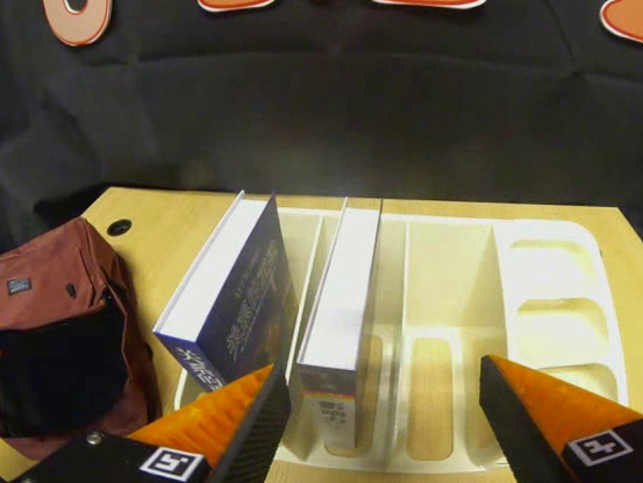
> What distance separates the black cloth wall at (365,115) from the spot at (54,227) in millimetres? Leave out the unit. Not visible? Then just say 'None'.
721
> Let me check the distance from the blue book at (243,302) to the spot at (620,286). Use millimetres. Leave out the unit. Not visible? Then just say 'None'.
519
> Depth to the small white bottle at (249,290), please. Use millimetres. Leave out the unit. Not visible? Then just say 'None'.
None
